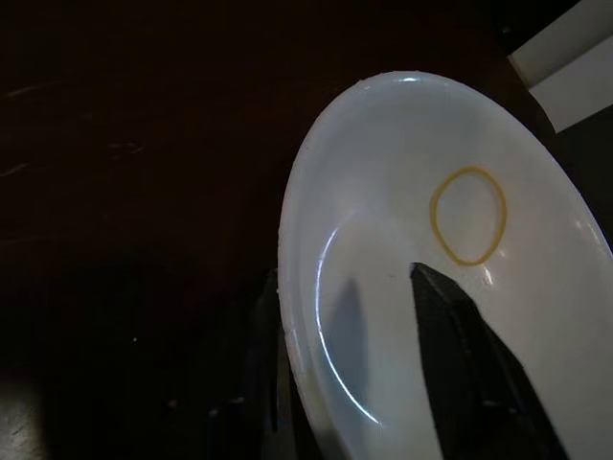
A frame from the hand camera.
Prompt: Is pixel x=391, y=88 nearer to the point the photo was taken from than pixel x=295, y=261?
Response: No

Prompt: Looking at this photo, what's the depth of pixel x=369, y=202?
Response: 5.9 inches

Prompt: What's the distance from my viewpoint to pixel x=72, y=186?
Response: 4.4 inches

Prompt: Can you measure pixel x=367, y=125 to pixel x=446, y=317?
Response: 3.0 inches

Prompt: Would pixel x=367, y=125 be more than 3 inches from the camera in this shot?
Response: Yes

Prompt: Tell me how far it is between pixel x=391, y=88 and pixel x=369, y=202.
Response: 1.6 inches

Prompt: Determine whether pixel x=446, y=317 is positioned at a distance of less than 2 inches from the camera.
Response: No

Prompt: Find the depth of pixel x=212, y=355.
Response: 2.9 inches

